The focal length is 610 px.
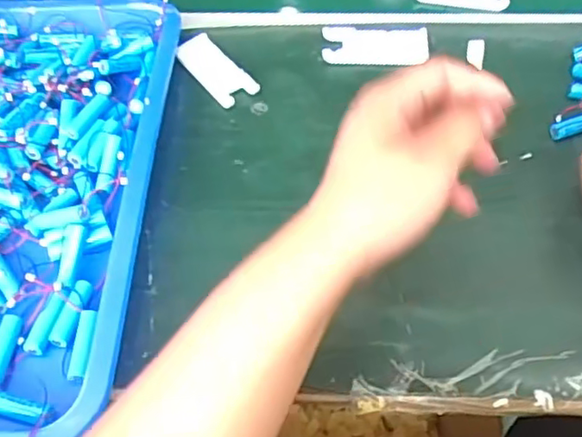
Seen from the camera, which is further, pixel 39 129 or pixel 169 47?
pixel 169 47

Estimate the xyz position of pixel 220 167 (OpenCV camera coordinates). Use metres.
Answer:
(-0.062, -0.045, 0.539)

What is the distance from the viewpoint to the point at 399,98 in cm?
32.7

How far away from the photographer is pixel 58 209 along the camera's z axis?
1.636 ft

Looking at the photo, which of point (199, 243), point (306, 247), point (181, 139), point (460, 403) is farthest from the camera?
point (181, 139)

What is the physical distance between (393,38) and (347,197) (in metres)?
0.36

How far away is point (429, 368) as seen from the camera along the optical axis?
0.42 m

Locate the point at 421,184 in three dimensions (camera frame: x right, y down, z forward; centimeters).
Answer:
(6.6, -1.7, 30.8)

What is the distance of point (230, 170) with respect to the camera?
538 millimetres

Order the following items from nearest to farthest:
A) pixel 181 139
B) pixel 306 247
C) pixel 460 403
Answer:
pixel 306 247, pixel 460 403, pixel 181 139

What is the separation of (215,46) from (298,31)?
0.285ft

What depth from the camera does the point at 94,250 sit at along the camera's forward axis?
47.0cm

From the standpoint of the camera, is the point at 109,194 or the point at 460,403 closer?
the point at 460,403

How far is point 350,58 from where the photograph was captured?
0.61 m

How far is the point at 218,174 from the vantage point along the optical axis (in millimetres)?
535

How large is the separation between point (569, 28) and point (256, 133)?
0.34m

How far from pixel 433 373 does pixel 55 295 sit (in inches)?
10.69

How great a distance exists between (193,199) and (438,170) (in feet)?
0.86

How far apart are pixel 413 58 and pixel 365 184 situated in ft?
1.10

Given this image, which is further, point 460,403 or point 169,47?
point 169,47

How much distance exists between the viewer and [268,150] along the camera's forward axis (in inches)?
21.70

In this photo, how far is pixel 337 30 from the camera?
0.62 m

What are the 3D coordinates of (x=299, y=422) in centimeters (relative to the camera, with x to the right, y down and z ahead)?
(1.1, 27.9, 83.2)
